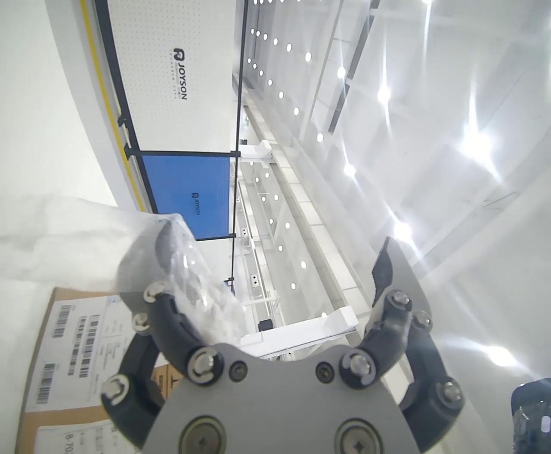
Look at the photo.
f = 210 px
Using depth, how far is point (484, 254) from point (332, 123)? Just about 6.63 meters.
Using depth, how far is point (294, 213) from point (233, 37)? Just about 8.04 meters.
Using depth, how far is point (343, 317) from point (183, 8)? Just about 7.85 meters.
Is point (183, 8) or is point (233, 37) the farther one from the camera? Point (233, 37) sits farther back.
